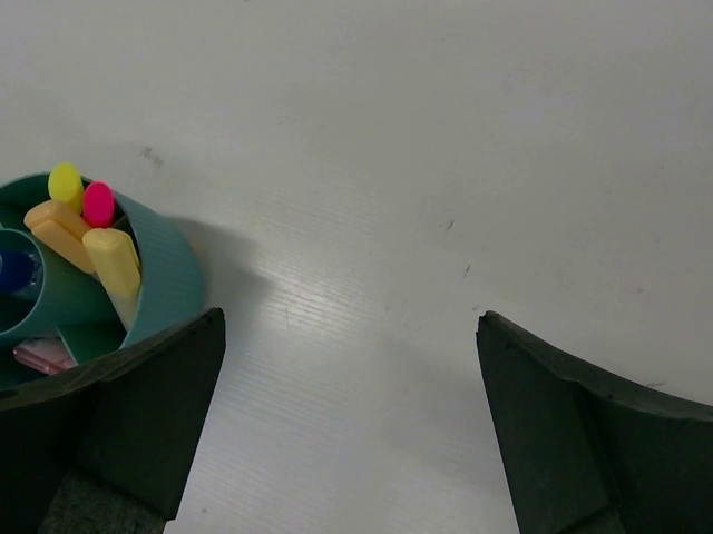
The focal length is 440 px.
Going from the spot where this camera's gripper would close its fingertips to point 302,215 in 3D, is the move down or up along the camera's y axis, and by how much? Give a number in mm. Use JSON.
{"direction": "up", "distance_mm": 58}

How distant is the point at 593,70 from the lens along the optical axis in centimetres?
33.8

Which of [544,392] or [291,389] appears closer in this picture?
[544,392]

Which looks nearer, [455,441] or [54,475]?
[54,475]

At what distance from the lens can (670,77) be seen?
1.081 feet

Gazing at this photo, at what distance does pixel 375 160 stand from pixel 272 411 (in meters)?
0.21

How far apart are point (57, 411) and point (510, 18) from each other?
400 mm

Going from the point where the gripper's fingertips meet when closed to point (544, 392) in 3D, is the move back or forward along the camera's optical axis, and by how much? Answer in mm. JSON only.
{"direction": "back", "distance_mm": 57}

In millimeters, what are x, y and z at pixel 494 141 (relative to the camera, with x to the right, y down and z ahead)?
(100, -95, 340)

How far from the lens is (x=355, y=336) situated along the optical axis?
331 mm

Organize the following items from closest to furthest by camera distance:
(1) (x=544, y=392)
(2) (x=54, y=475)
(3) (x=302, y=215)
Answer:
(2) (x=54, y=475)
(1) (x=544, y=392)
(3) (x=302, y=215)

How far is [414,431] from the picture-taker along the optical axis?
0.31 meters

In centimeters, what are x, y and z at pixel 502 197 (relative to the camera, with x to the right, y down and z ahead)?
(10.4, -5.1, 33.2)

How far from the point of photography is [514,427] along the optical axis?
0.365ft

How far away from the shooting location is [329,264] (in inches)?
13.47

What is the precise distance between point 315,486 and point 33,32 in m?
0.49

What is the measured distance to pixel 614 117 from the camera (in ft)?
1.08

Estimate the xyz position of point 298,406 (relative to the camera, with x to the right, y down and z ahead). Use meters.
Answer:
(-0.051, 0.107, 0.328)

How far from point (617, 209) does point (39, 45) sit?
53.5cm

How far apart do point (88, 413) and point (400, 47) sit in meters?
0.36

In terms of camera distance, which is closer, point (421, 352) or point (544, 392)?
point (544, 392)

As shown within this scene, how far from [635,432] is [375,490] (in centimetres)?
28.8

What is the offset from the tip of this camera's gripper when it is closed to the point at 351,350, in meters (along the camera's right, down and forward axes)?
(-0.005, 0.046, 0.180)

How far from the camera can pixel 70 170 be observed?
256 mm

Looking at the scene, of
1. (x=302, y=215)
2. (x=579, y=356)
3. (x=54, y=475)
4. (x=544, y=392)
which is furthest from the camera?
(x=302, y=215)

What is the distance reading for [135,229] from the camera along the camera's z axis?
0.27m

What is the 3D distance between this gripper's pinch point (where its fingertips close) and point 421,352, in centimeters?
18.5
